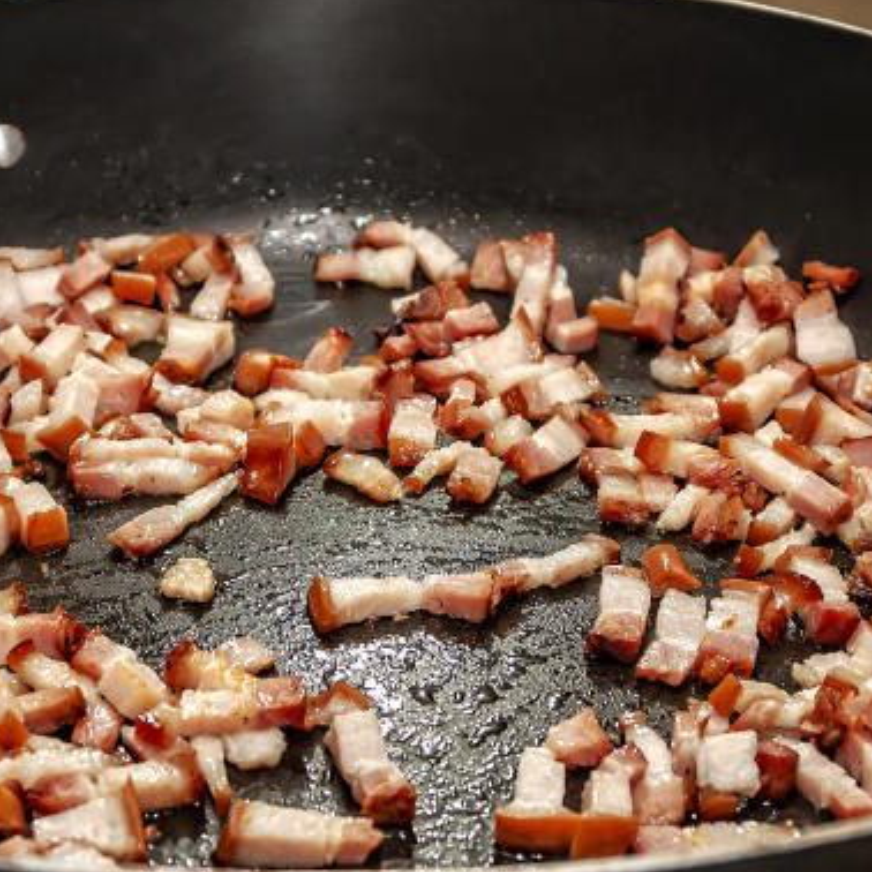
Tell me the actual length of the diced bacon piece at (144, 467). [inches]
1.2 inches, roughly.
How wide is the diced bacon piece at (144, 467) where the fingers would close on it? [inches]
Probably around 0.4 inches.
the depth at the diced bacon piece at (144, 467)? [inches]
I'd estimate 20.4 inches.
